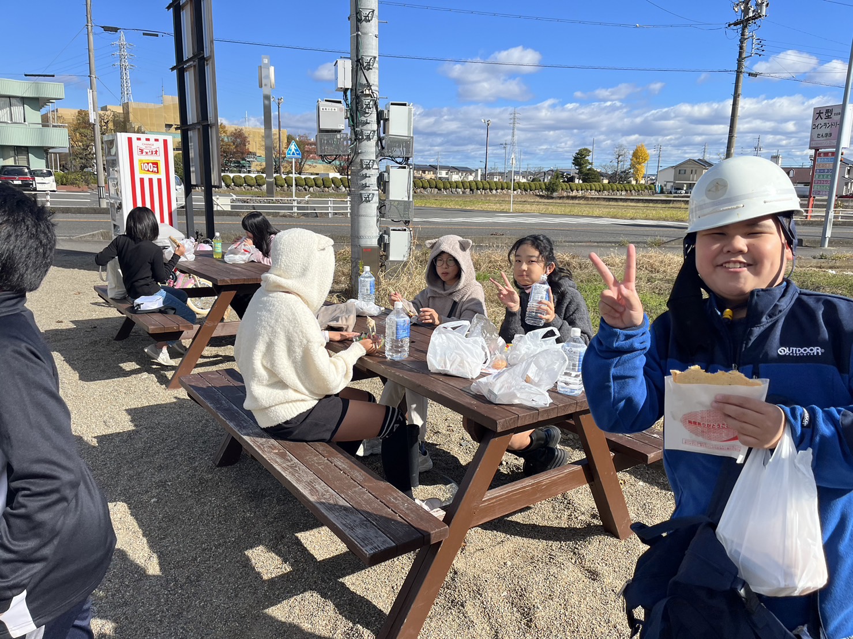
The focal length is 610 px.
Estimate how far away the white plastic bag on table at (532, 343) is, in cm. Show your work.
Edge pixels: (506, 354), (558, 329)
True size: about 28.7 cm
Apparent size = sqrt((558 - 506)^2 + (354 - 329)^2) = 58 px
Depth = focal length * true size / apparent size = 610 * 28.7 / 58 = 301.8 cm
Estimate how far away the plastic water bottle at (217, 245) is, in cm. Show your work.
Edge pixels: (216, 232), (218, 259)
True size: about 30.9 cm
Apparent size = sqrt((218 - 216)^2 + (259 - 232)^2) = 27 px
Depth = focal length * true size / apparent size = 610 * 30.9 / 27 = 698.1 cm
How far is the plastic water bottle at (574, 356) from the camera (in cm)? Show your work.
Edge pixels: (574, 327), (569, 395)
True size: about 32.7 cm
Apparent size = sqrt((574 - 569)^2 + (395 - 327)^2) = 68 px
Depth = focal length * true size / apparent size = 610 * 32.7 / 68 = 293.3 cm
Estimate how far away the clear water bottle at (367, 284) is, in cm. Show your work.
Edge pixels: (367, 265), (366, 301)
True size: about 28.2 cm
Apparent size = sqrt((367 - 366)^2 + (301 - 265)^2) = 36 px
Depth = focal length * true size / apparent size = 610 * 28.2 / 36 = 477.8 cm
